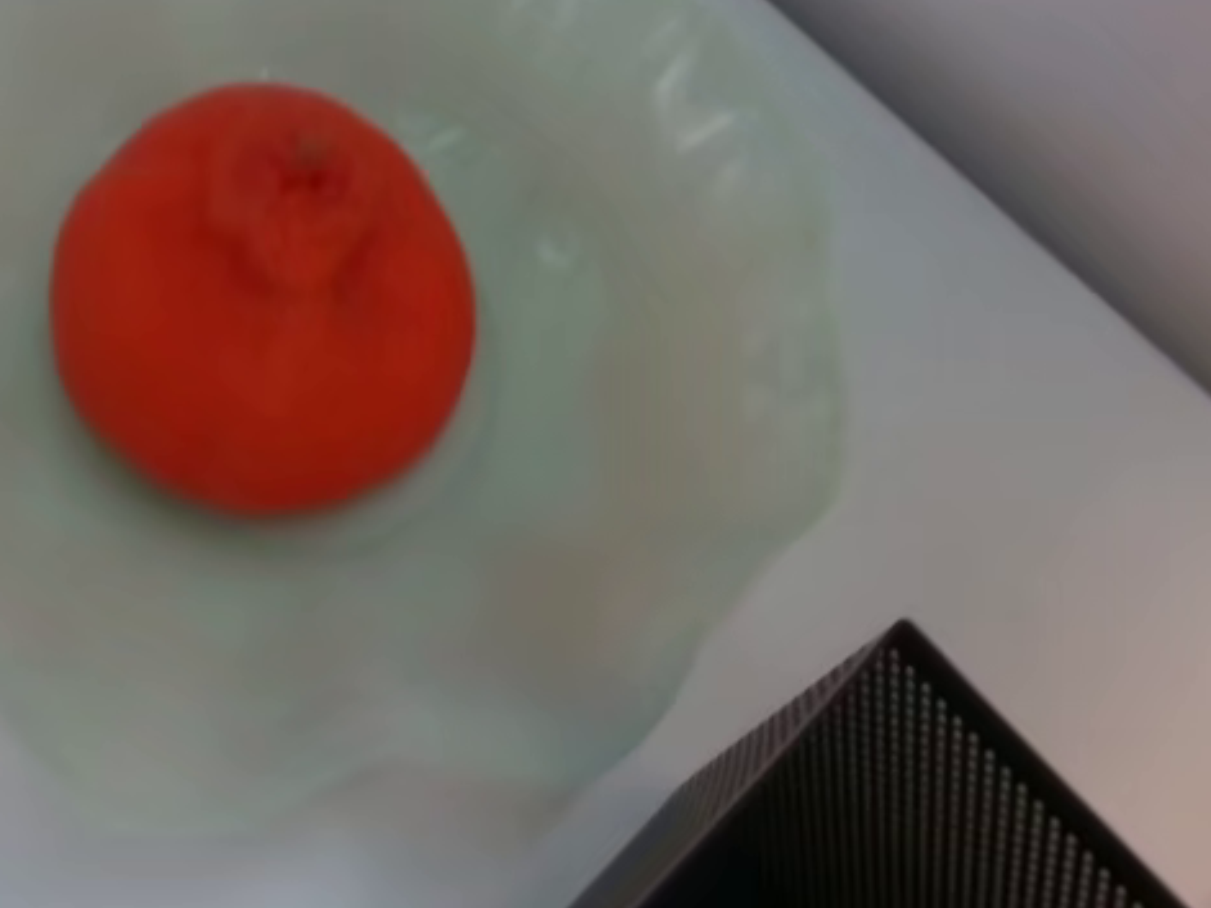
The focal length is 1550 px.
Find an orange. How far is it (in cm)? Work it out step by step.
Pixel: (260, 294)
Edges: (113, 156), (417, 460)
Span in pixels = √((417 - 113)² + (460 - 156)²) = 430 px
Actual span ≈ 8.4 cm
Depth = focal length × actual span / span in pixels = 1550 × 8.4 / 430 = 30.3 cm
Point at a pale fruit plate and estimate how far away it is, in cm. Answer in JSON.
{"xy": [721, 345], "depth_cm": 35.1}
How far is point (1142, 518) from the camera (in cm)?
38.1
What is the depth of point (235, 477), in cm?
29.1
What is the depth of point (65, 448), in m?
0.31
